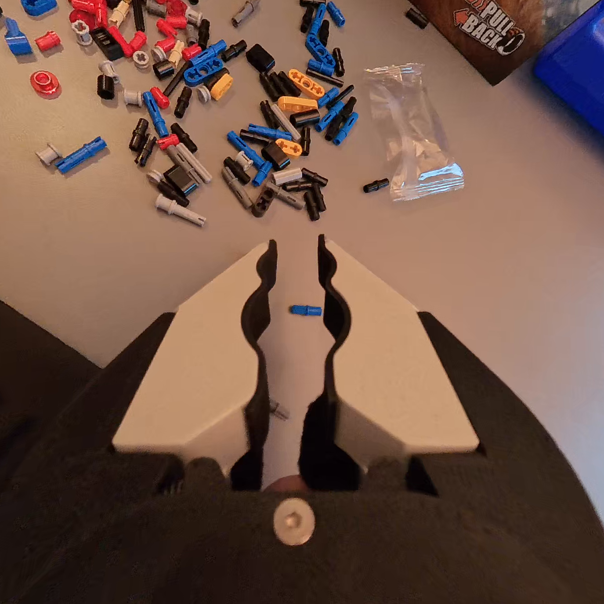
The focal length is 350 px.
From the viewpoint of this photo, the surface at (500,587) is 1.8 in away.
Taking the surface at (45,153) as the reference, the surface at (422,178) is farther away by 2.1 in.
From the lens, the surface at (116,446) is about 2.5 in away.
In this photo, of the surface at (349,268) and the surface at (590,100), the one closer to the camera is the surface at (349,268).
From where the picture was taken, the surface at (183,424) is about 2.7 in away.
